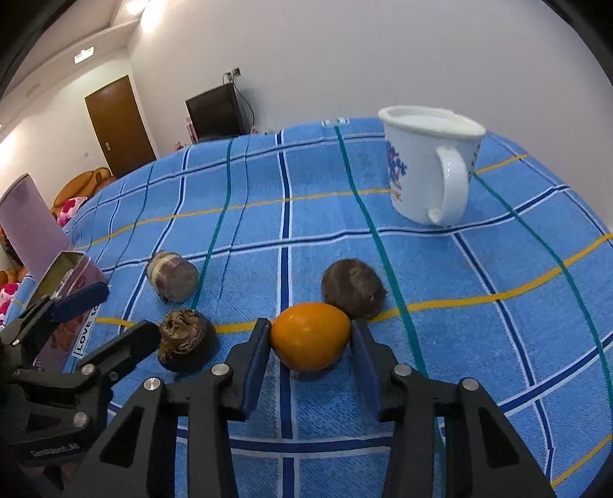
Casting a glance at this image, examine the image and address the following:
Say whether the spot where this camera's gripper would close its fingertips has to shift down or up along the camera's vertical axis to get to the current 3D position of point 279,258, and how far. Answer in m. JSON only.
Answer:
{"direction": "up", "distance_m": 0.041}

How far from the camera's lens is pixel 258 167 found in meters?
0.277

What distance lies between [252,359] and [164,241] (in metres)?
0.219

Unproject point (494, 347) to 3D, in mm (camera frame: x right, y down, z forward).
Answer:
(116, 53, 107)

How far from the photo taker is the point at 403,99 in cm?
83.3

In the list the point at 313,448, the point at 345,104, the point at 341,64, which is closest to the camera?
the point at 313,448

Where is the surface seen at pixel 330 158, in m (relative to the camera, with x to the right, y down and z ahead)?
(0.025, -0.127, 0.264)

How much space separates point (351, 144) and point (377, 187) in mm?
65

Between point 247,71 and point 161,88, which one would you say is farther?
point 161,88

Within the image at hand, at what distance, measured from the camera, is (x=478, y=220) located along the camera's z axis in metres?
0.183

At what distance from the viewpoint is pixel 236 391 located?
6.9 centimetres

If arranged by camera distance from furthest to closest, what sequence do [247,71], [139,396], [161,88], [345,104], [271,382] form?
[161,88]
[247,71]
[345,104]
[271,382]
[139,396]

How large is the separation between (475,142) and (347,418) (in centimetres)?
20.6

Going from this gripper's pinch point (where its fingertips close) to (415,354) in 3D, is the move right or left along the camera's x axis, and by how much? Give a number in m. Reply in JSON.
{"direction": "right", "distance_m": 0.058}

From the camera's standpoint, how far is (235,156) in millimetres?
283

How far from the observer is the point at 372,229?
19.8 cm

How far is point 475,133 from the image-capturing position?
126 millimetres

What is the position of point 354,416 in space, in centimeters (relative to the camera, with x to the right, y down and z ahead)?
(2.3, 7.7, 10.0)

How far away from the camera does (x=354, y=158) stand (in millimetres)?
261

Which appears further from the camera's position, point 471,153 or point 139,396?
point 471,153

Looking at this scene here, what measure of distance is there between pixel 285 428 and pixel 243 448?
2.6 centimetres

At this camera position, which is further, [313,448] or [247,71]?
[247,71]

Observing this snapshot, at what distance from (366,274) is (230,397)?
0.102 meters

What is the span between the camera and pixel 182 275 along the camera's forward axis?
0.543 ft

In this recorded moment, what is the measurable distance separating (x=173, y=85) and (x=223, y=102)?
1264 mm

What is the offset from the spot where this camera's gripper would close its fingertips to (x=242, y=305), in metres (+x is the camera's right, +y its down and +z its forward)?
(-0.049, -0.007, 0.033)

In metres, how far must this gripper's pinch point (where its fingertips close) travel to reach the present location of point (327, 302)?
0.019
